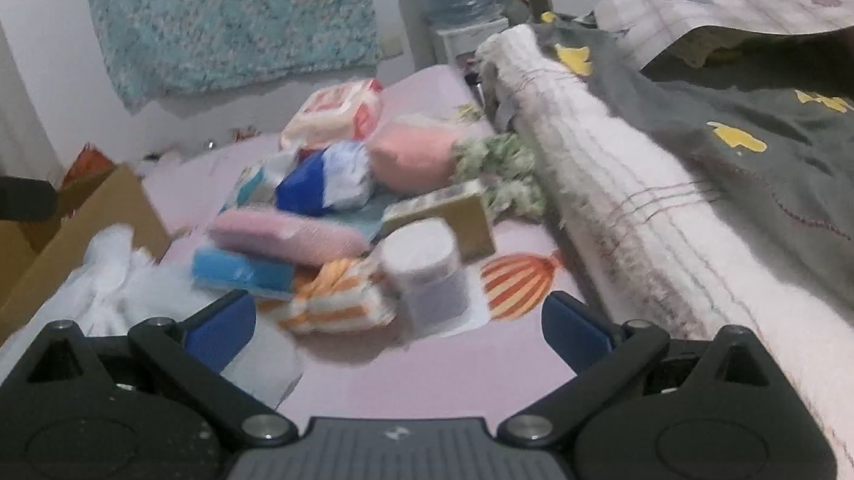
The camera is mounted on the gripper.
From one end to the other, the pink plush at pixel (262, 231) is roughly 0.109 metres.
Of the two, the cardboard box at pixel (15, 267) and the orange-striped cloth, the one nearest the camera is the orange-striped cloth.
The pink plush at pixel (262, 231) is roughly 0.032 metres across.
The distance between the camera and the pink plush at pixel (262, 231) comes out to 0.283 metres.
